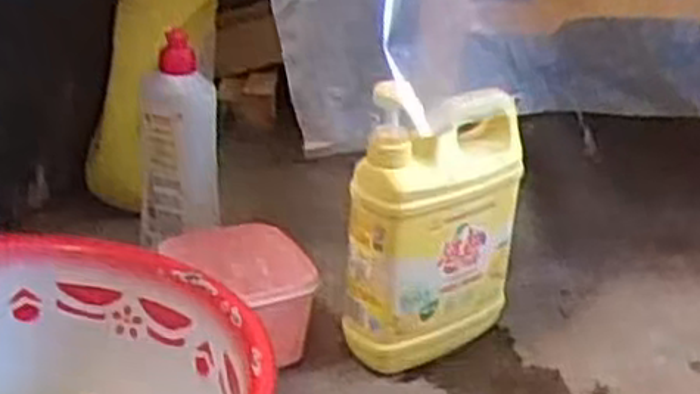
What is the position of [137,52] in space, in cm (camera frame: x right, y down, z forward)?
(-18.2, -12.4, 94.6)

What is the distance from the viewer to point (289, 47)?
29.70 inches

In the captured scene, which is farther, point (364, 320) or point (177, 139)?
point (177, 139)

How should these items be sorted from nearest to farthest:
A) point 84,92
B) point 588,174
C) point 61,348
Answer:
point 61,348
point 84,92
point 588,174

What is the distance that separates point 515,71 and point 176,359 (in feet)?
1.150

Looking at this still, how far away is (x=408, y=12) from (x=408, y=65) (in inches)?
1.55

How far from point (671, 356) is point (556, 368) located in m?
0.105

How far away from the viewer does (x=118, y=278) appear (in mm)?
822

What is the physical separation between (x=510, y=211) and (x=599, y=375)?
0.518 ft

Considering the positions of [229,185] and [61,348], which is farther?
[229,185]

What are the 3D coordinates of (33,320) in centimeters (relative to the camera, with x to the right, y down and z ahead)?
(-24.0, 9.4, 83.8)

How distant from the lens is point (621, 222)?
1.148 meters

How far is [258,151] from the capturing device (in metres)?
1.245

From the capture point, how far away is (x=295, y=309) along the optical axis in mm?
861

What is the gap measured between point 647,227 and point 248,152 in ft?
1.498

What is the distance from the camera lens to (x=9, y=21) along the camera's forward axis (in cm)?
101.7

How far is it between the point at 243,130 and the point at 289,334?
0.424m

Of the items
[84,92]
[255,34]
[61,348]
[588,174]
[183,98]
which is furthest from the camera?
[255,34]

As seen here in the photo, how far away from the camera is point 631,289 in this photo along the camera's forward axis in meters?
1.004

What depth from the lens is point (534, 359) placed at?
90.9 cm

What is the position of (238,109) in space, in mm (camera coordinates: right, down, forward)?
(-137, -107, 1343)

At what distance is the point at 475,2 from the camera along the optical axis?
33.53 inches

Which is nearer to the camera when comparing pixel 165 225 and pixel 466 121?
pixel 466 121
